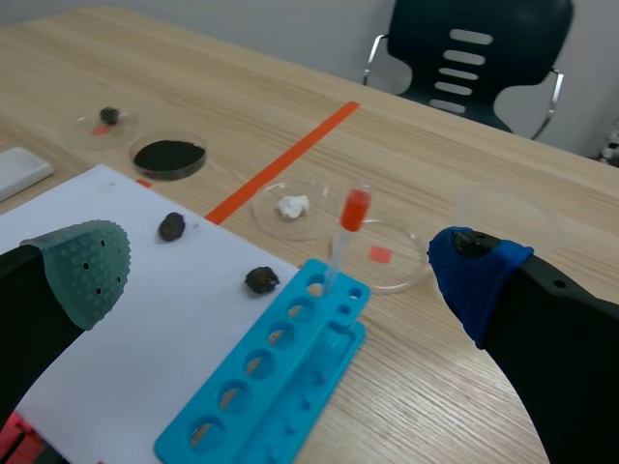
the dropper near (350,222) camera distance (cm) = 20.2
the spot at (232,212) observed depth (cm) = 40.5
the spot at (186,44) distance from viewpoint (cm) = 70.9
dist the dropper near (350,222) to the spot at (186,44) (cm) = 66.8
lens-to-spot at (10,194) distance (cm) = 39.3
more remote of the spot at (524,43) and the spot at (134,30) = spot at (524,43)
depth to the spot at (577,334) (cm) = 6.8
